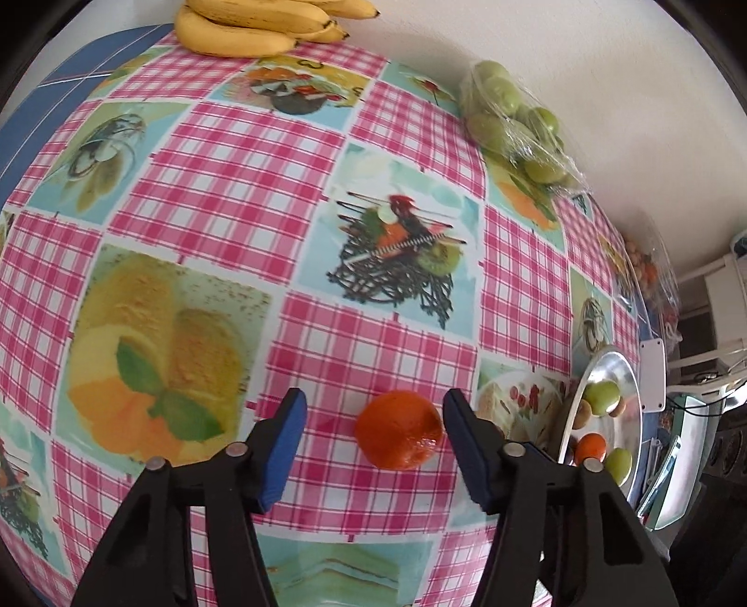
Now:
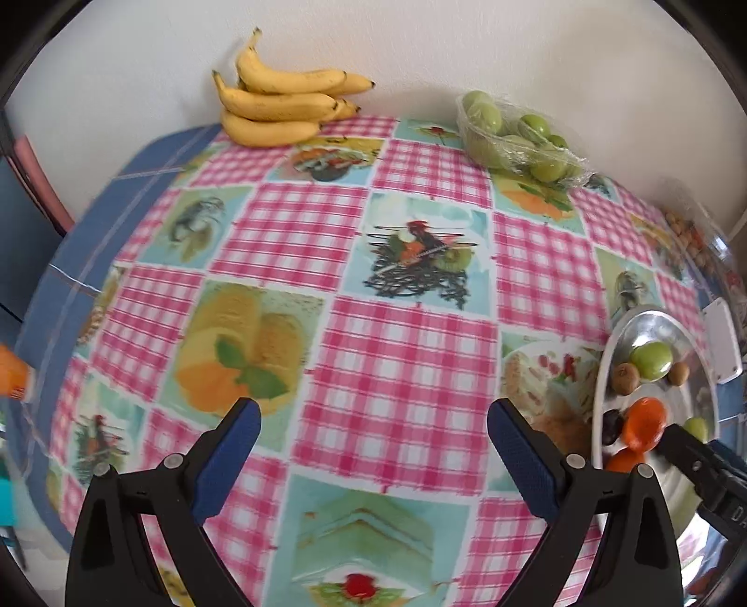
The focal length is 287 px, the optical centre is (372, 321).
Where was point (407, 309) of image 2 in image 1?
[382, 322]
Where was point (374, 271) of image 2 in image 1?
[342, 259]
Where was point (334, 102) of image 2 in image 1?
[328, 18]
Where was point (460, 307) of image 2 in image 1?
[442, 325]
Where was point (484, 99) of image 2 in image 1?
[505, 75]
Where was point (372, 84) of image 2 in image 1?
[376, 14]
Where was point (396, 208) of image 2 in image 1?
[377, 172]
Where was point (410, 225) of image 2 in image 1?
[392, 200]
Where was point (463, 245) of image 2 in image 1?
[451, 241]
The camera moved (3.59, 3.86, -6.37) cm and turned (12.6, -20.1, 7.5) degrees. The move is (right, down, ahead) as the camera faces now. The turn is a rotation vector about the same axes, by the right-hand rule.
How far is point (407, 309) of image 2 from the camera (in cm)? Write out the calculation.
Match in image 1: (382, 322)
Lens distortion: small
With the camera's turn undone = (382, 322) rotated by (-12.6, 20.1, -7.5) degrees = (495, 381)
Disparity in x = 495 - 407 = 88 px
Pixels from centre = 495 - 372 = 123 px
Depth = (focal length × move right - pixels from centre × move ahead) / disparity = (287 × 3.59 - 123 × (-6.37)) / 88 = (1030.33 - (-783.51)) / 88 = 1813.84 / 88 = 20.6 cm
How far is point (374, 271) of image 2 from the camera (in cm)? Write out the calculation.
Match in image 1: (342, 259)
Lens distortion: small
With the camera's turn undone = (342, 259) rotated by (-12.6, 20.1, -7.5) degrees = (440, 321)
Disparity in x = 440 - 374 = 66 px
Pixels from centre = 440 - 372 = 68 px
Depth = (focal length × move right - pixels from centre × move ahead) / disparity = (287 × 3.59 - 68 × (-6.37)) / 66 = (1030.33 - (-433.16)) / 66 = 1463.49 / 66 = 22.2 cm
